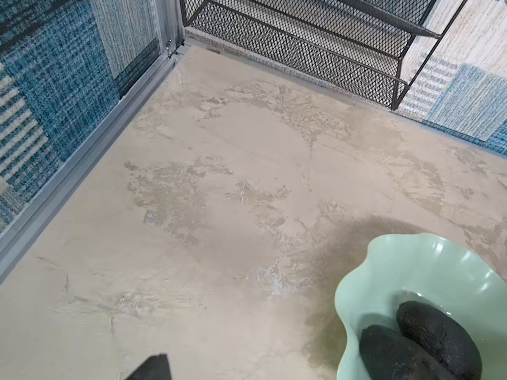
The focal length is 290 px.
Once the photo is flipped top to bottom, which side of the frame holds the fruit bowl seen at [414, 267], left or right?

right

Which side edge of the image is the fruit bowl seen at [414, 267] close to, right or left?

right

